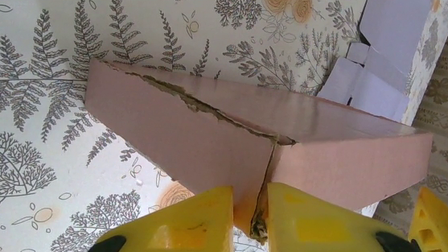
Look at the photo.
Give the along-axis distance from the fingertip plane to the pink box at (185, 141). 22 millimeters
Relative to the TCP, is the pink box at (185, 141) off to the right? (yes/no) No
